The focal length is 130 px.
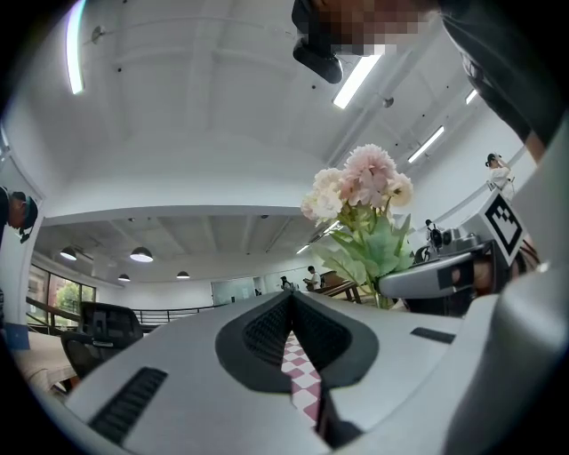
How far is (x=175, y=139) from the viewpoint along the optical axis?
1.582m

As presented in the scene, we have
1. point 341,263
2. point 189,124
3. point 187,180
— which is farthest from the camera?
point 189,124

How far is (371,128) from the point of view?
2.131 m

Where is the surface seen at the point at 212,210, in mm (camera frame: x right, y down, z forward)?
(-839, -192, 1407)

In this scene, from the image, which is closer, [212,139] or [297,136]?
[212,139]

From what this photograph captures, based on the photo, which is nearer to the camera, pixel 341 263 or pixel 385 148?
pixel 341 263

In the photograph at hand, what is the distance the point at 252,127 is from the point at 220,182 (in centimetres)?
133.1

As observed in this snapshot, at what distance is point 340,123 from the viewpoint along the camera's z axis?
2.193 meters

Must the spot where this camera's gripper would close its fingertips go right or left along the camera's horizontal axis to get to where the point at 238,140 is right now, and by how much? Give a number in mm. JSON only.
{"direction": "left", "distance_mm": 846}

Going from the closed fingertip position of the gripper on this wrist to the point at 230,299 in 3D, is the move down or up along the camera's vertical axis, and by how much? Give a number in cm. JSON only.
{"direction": "down", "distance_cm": 266.9}

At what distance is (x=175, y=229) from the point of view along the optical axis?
10.266 ft

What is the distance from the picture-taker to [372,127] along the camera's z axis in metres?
2.108

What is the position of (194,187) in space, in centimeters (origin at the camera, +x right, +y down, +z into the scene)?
(-108.0, -47.3, 136.8)

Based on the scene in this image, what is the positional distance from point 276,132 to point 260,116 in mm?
434

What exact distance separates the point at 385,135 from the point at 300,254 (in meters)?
5.218

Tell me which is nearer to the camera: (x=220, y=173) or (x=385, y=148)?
(x=220, y=173)

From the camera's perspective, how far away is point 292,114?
194.2cm

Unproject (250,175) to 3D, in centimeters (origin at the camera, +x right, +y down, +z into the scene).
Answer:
(-50.4, -73.3, 179.8)

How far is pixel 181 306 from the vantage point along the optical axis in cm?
378.6

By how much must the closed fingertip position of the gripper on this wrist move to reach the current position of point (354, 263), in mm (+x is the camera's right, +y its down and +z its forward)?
(71, -11, 31)

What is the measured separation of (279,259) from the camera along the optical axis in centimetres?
576.0

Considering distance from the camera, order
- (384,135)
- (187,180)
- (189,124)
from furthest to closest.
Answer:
(384,135), (189,124), (187,180)

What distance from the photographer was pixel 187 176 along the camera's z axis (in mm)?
1397

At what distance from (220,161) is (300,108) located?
5.378 ft

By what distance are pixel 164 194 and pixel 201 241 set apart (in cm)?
331.1

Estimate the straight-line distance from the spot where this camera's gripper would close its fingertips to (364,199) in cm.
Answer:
11.8

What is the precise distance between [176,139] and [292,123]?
6.618 ft
